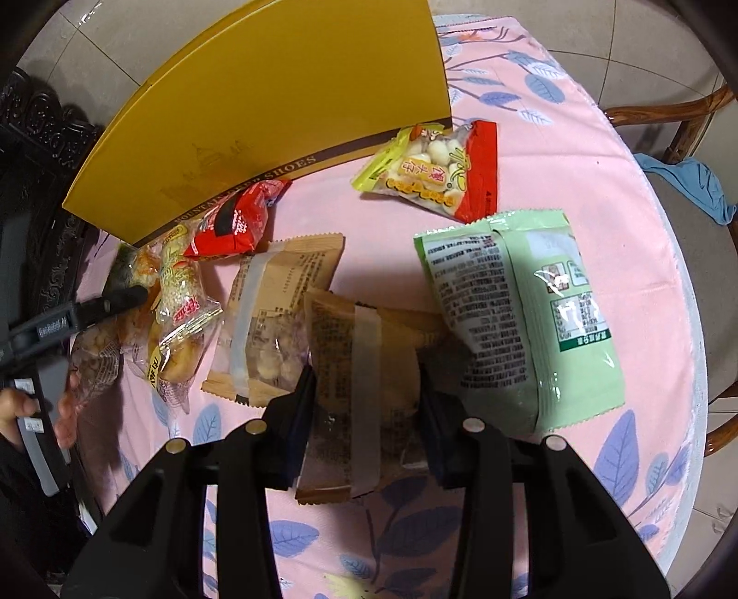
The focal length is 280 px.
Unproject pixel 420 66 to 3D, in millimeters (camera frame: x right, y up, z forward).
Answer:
(27, 119, 104)

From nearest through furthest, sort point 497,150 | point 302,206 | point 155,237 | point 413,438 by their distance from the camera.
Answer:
point 413,438 < point 497,150 < point 302,206 < point 155,237

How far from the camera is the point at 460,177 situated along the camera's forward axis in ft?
0.430

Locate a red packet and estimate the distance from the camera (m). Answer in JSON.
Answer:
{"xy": [240, 217], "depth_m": 0.143}

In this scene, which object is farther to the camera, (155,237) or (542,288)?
(155,237)

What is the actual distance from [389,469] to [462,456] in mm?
37

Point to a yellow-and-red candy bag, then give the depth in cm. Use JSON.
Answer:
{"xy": [434, 171], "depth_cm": 13.2}

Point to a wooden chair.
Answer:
(683, 134)

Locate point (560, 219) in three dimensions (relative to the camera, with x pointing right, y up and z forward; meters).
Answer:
(0.100, 0.043, 0.118)

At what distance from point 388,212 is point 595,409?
0.147 m

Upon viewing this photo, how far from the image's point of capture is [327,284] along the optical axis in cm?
14.9

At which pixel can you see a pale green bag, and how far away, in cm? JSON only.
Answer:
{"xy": [521, 323], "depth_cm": 9.9}

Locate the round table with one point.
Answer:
(646,258)

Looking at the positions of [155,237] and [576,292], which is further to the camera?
[155,237]

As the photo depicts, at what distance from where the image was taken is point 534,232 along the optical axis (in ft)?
0.357

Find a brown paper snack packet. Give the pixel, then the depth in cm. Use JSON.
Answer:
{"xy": [355, 369], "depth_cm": 9.8}

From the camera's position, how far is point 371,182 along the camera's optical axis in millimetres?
142

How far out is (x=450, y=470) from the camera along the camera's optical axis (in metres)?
0.063

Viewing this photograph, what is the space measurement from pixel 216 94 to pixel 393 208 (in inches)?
4.76

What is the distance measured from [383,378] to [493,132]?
148 millimetres

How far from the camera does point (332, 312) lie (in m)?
0.103

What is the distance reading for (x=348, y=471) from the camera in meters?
0.089

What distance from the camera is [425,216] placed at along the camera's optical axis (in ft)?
0.486
